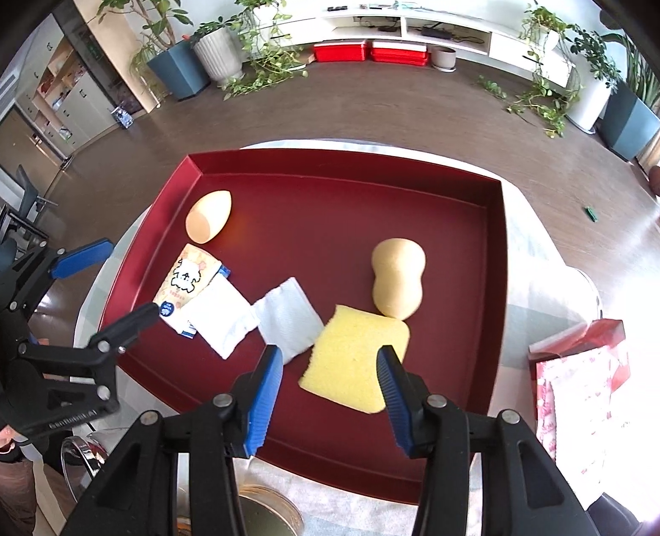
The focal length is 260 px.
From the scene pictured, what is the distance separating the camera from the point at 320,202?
249 millimetres

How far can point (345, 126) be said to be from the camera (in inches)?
40.00

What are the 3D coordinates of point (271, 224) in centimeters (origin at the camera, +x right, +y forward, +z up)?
(-5.7, 24.8, 4.4)

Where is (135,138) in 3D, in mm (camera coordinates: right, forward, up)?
(-1694, 1586, 1184)

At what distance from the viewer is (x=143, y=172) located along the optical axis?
1.236m

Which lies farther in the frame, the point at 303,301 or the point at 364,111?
the point at 364,111

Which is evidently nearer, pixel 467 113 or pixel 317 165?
pixel 317 165

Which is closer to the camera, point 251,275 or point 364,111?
point 251,275

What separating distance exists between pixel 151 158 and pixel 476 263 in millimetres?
1827

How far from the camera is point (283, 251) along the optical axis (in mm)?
233

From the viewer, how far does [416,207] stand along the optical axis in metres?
0.229

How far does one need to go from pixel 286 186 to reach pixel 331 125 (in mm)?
946

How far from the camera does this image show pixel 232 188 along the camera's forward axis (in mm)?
282

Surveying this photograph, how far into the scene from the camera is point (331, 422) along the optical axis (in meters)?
0.167

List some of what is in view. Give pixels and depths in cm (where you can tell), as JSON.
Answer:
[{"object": "yellow sponge", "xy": [355, 359], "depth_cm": 16.1}, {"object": "red-and-white box", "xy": [581, 374]}, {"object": "red tray", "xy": [494, 263], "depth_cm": 17.8}, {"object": "egg-shaped puff", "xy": [209, 221], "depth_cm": 22.9}, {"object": "tissue pack", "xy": [188, 280], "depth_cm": 20.9}, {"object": "peanut-shaped puff", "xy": [397, 282], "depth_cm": 16.8}]

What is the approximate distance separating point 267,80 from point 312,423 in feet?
5.896

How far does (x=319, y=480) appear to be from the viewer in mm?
118

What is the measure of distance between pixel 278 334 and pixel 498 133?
4.127 ft
